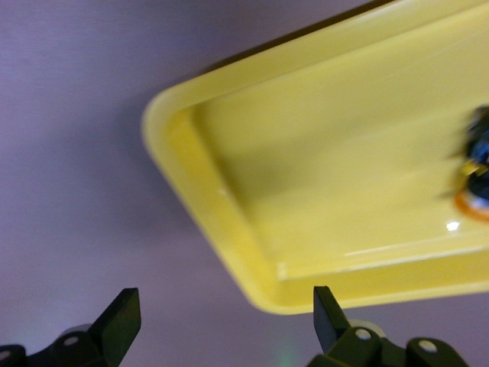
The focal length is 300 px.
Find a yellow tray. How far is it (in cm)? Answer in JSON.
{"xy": [229, 222], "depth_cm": 25.8}
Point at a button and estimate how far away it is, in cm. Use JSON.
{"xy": [474, 179], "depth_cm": 20.6}
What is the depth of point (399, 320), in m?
0.364
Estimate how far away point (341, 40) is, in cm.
15.8
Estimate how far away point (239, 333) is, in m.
0.416
